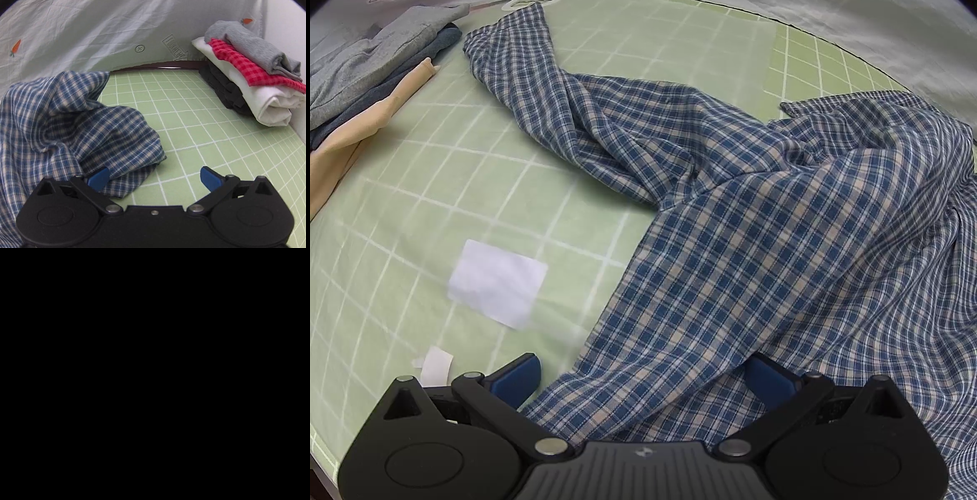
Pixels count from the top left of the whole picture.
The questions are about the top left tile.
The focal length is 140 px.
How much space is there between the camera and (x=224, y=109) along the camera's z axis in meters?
0.304

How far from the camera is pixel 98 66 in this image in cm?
34.7

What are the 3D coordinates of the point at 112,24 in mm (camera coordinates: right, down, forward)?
(-115, -285, 280)

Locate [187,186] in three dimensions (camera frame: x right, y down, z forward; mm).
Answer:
(40, 70, 173)

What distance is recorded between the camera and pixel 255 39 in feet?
0.587

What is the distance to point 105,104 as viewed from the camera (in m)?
0.281

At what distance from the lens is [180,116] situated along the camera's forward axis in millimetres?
270

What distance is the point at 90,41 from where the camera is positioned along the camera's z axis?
29.7 centimetres

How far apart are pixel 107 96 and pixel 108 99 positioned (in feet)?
0.046

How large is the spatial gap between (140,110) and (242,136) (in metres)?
0.210

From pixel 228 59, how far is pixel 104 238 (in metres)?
0.301

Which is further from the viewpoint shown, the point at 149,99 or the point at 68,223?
the point at 149,99

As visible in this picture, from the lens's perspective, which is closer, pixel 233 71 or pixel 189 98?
pixel 233 71

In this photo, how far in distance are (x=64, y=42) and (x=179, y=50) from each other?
0.349 meters

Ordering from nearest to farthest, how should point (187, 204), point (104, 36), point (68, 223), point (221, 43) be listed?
point (68, 223) < point (187, 204) < point (221, 43) < point (104, 36)

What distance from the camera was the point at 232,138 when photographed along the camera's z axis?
0.242 metres

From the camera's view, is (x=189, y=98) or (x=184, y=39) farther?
(x=184, y=39)

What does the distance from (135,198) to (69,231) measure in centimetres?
12.7

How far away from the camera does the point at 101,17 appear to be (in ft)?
0.855

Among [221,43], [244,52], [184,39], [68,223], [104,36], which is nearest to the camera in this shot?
[68,223]

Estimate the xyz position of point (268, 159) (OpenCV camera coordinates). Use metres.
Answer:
(0.216, 0.052, 0.210)

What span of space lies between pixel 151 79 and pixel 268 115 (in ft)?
1.005

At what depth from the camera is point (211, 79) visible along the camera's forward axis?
0.353m
